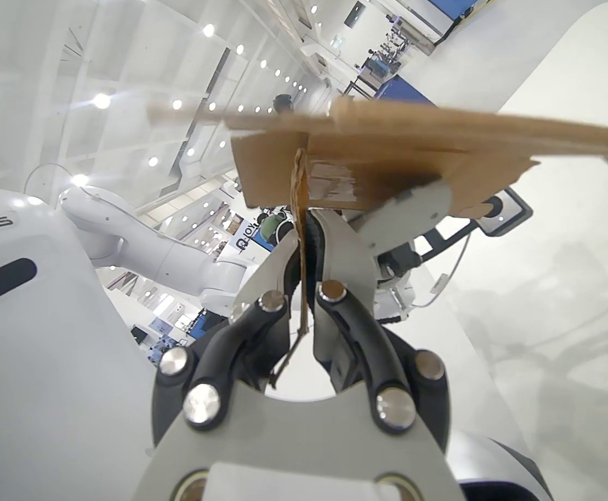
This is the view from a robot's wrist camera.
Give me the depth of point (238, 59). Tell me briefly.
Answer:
Estimated at 536.5 centimetres.
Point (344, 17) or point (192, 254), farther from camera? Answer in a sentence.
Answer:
Point (344, 17) is deeper.
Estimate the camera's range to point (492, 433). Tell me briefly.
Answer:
Close to 26.1 centimetres.
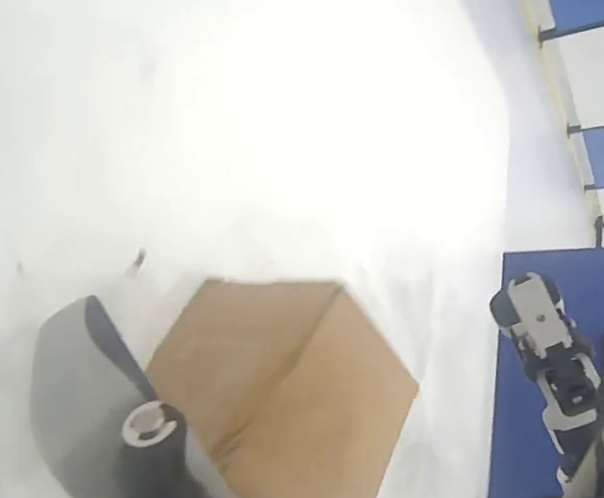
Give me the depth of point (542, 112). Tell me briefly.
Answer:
Estimated at 351.2 centimetres.
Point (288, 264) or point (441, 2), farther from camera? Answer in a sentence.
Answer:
Point (441, 2) is deeper.
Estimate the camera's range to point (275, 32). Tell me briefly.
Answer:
Close to 28.3 centimetres.
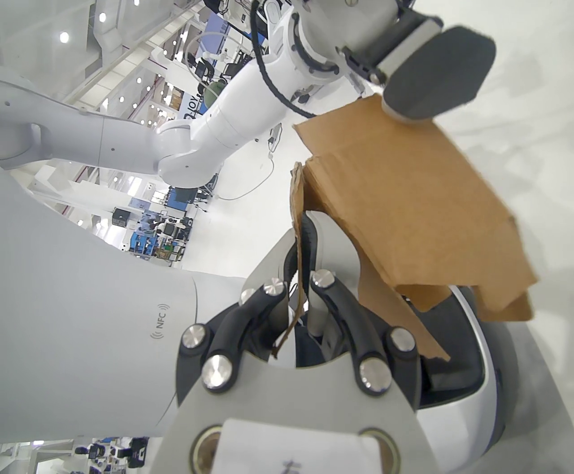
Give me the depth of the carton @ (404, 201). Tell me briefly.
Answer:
Estimated at 12.2 centimetres.
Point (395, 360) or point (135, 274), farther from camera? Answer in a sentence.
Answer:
Point (135, 274) is deeper.
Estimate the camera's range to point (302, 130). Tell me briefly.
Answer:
Close to 14.3 centimetres.
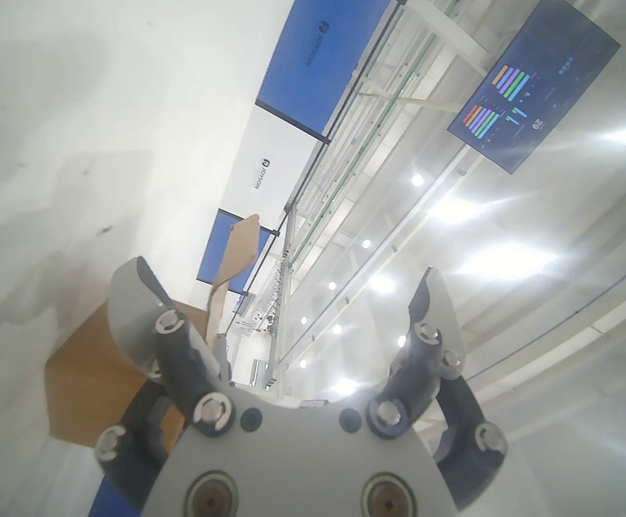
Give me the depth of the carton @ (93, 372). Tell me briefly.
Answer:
Estimated at 12.0 centimetres.
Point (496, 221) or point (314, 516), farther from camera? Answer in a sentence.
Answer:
Point (496, 221) is deeper.
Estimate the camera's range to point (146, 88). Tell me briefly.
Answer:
Close to 10.8 centimetres.
